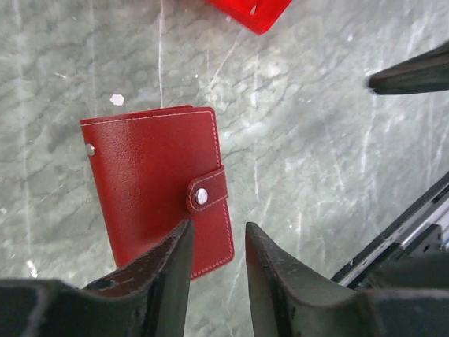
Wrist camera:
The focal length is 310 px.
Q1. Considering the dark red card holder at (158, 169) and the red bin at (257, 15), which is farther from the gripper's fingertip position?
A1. the red bin

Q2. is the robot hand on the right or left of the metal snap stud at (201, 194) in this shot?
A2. right

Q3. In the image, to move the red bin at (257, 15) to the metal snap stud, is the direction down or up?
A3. down

